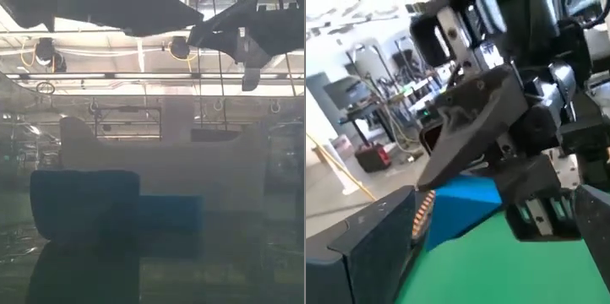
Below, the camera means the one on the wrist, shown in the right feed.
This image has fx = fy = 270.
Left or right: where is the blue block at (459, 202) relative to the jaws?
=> left
